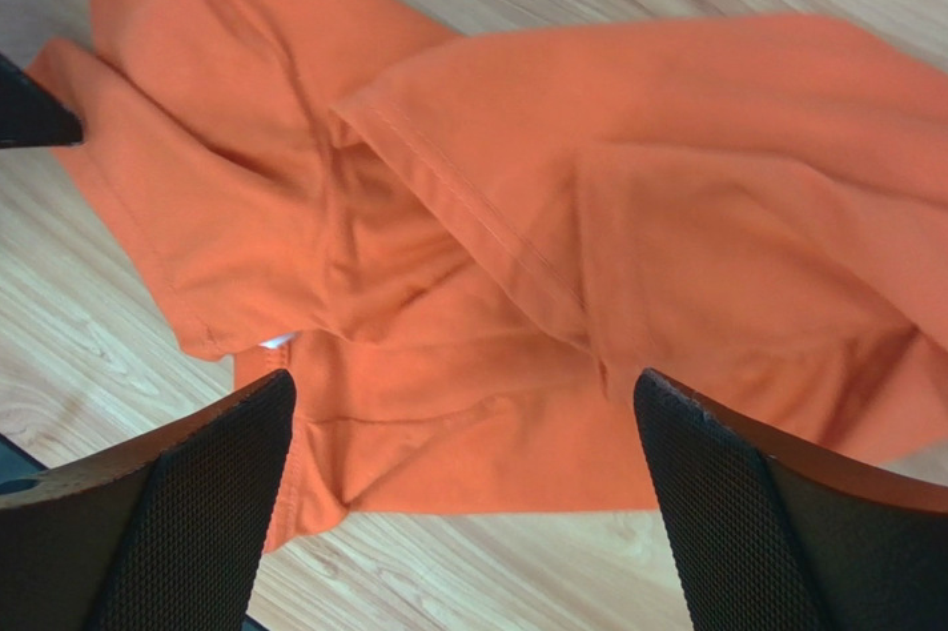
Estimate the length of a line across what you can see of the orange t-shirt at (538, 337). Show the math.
Physical size ≈ 19.7 cm
Opposite edges: (538, 31), (538, 510)
Size in pixels = 510 − 31 = 479 px
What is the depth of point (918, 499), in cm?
6.5
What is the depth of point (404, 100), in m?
0.204
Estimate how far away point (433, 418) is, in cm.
25.6
